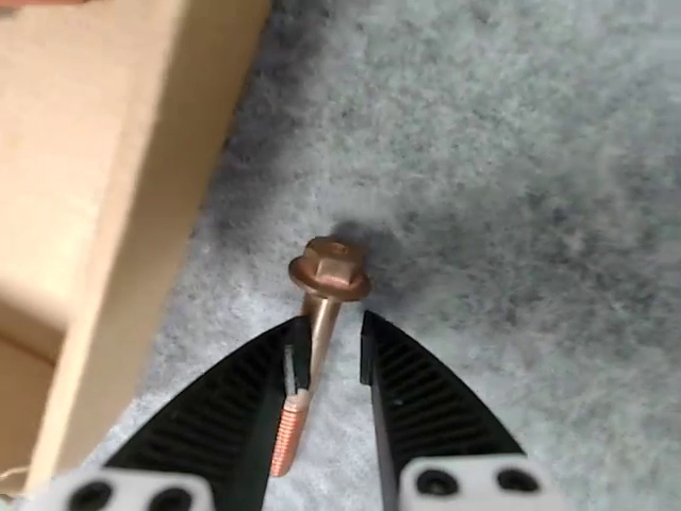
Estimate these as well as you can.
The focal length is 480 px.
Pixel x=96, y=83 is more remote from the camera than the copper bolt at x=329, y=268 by 37 mm.
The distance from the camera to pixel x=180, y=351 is 191 mm.
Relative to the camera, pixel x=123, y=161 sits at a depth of 104 mm.
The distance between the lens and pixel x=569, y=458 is 161 mm.
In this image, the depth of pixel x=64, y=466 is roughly 148 mm.
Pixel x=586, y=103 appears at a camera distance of 126 mm.
